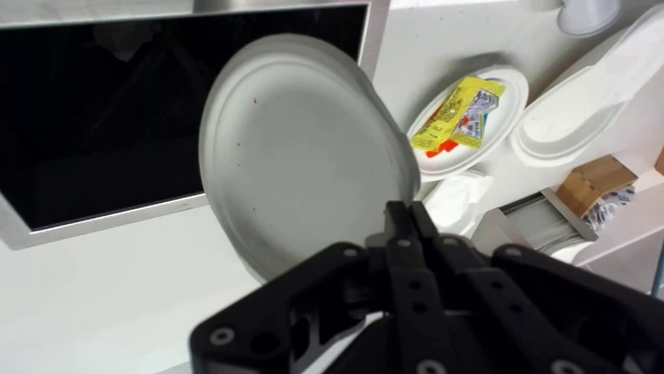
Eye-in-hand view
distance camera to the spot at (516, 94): 388 millimetres
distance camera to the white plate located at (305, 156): 202 millimetres
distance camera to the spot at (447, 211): 538 millimetres
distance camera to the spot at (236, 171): 222 millimetres
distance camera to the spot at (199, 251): 392 millimetres
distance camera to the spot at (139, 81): 236 millimetres
